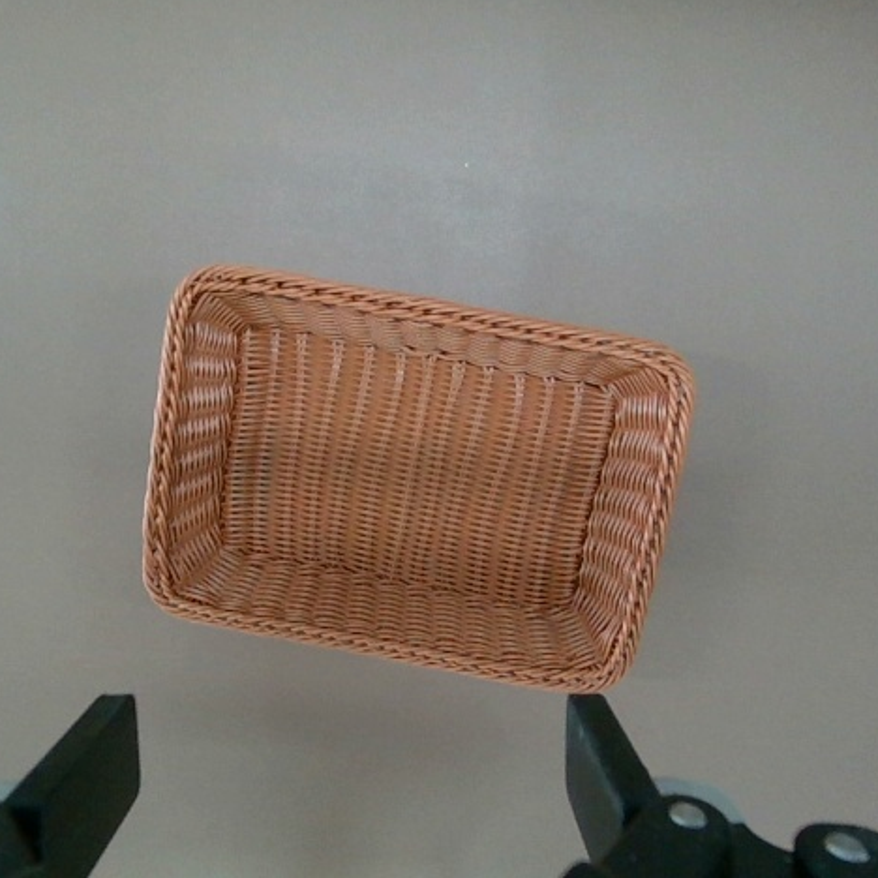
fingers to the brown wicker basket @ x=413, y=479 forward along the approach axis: 37.4 cm
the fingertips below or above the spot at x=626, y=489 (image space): below
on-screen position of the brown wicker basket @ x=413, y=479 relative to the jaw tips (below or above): above
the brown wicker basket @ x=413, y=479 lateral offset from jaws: right: 2.0 cm
